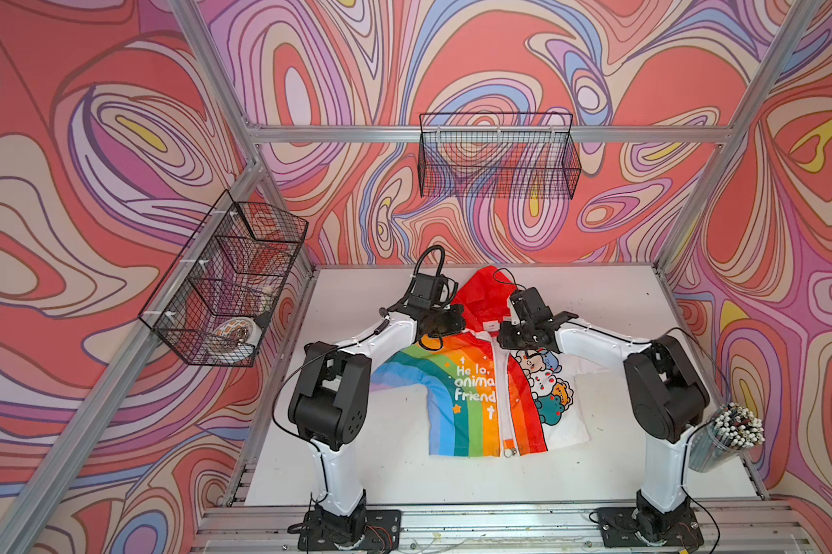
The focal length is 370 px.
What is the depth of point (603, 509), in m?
0.773
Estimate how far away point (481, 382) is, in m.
0.954
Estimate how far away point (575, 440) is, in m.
0.856
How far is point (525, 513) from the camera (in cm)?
78.2
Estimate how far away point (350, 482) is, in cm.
62.0
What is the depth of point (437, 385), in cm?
93.6
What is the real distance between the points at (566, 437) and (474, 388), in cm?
24.7
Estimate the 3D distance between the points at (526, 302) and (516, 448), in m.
0.346
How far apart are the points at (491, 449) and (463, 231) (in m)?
0.650
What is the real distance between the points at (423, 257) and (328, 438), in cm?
40.1
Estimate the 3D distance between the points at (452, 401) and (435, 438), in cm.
9.5
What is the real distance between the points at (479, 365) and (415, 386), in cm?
17.9
